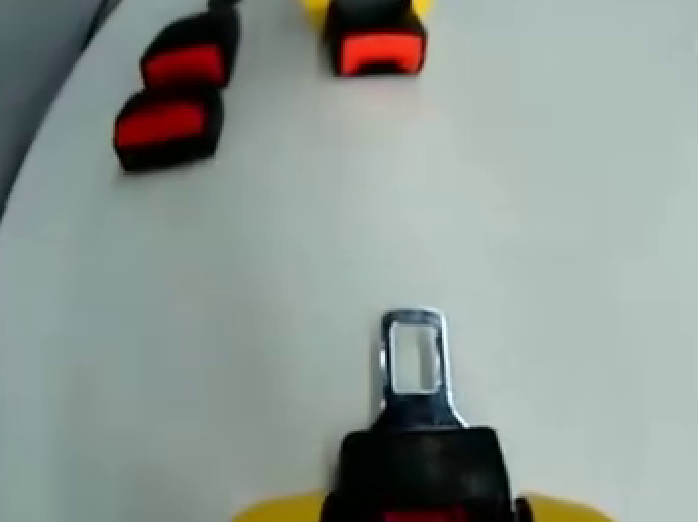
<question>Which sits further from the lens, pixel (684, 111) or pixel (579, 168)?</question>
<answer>The more distant is pixel (684, 111).</answer>
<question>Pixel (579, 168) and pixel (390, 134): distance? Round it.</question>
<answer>Straight line: 4 inches.</answer>
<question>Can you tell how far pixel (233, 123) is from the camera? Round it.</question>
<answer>Depth: 8 inches.</answer>
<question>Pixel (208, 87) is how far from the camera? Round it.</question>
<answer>Around 7 inches.</answer>
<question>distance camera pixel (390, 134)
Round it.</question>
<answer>Its depth is about 8 inches.</answer>
